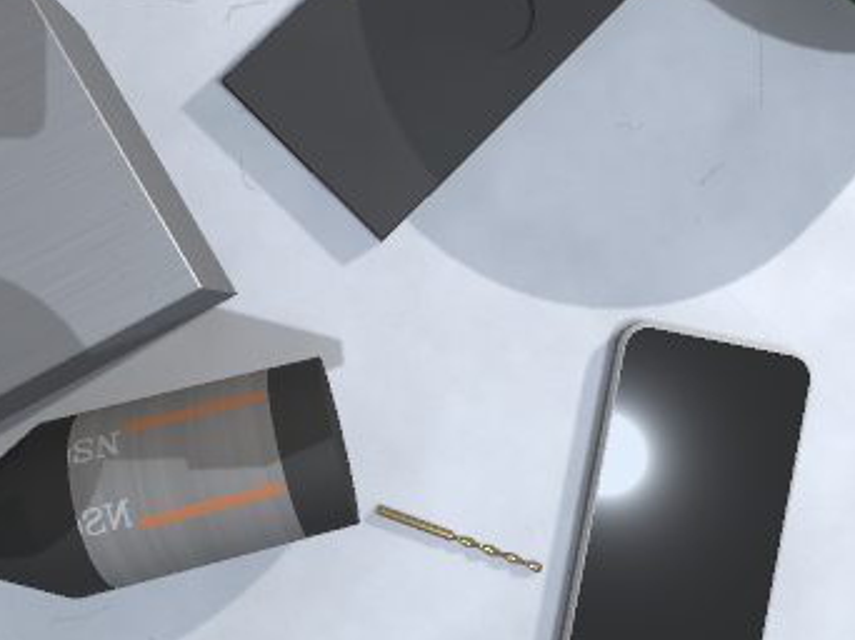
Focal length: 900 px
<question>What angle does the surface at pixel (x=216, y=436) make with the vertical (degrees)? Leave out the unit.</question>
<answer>62</answer>
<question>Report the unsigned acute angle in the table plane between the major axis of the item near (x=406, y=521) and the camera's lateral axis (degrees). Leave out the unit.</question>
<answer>22</answer>
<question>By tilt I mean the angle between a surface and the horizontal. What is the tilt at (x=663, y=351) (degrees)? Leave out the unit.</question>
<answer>0</answer>
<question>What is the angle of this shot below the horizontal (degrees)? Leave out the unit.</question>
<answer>86</answer>
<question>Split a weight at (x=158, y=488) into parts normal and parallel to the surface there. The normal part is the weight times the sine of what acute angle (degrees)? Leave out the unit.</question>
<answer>85</answer>
